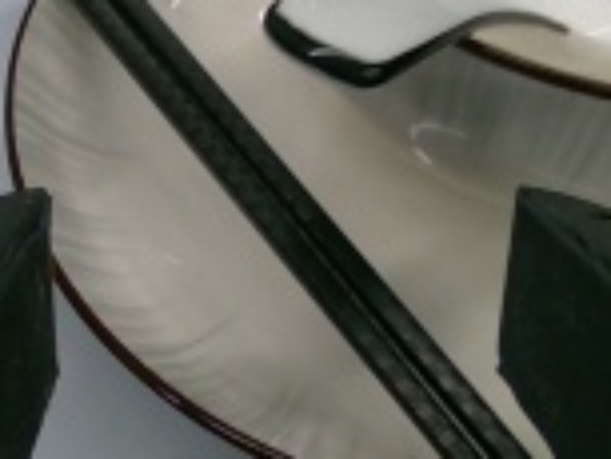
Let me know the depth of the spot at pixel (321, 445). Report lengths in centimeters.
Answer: Close to 14.2 centimeters.
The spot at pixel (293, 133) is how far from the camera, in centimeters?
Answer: Looks like 19.6 centimeters.
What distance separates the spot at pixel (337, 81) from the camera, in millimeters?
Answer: About 97 millimeters from the camera.
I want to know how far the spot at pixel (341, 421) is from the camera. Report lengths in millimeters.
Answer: It's roughly 155 millimeters from the lens.
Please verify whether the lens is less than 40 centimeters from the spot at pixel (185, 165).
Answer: yep
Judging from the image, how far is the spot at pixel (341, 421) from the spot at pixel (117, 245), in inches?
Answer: That's roughly 2.1 inches.
